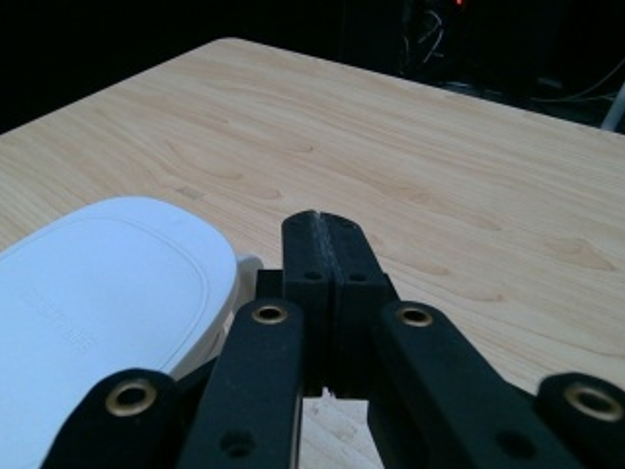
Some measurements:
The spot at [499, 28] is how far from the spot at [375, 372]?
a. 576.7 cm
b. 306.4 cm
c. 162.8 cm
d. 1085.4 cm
c
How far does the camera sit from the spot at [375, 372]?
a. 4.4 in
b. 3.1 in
b
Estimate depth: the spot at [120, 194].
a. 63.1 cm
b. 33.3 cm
b
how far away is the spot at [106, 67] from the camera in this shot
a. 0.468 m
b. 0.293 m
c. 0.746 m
c
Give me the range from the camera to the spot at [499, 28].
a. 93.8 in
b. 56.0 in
b
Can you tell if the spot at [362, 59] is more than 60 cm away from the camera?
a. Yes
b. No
a
